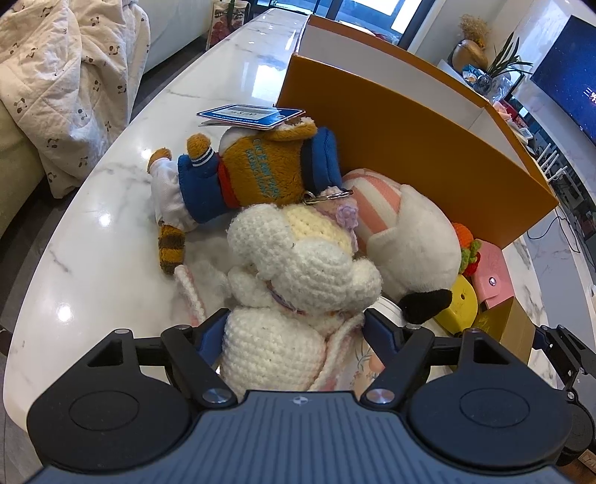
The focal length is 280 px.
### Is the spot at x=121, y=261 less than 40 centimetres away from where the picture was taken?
yes

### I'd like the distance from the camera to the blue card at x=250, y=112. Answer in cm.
15.3 centimetres

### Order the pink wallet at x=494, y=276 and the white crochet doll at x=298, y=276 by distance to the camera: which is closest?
the white crochet doll

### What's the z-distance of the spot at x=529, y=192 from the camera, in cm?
19.2 centimetres

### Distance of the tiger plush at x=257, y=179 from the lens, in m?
0.151 metres

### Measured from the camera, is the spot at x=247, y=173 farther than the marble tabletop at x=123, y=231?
no

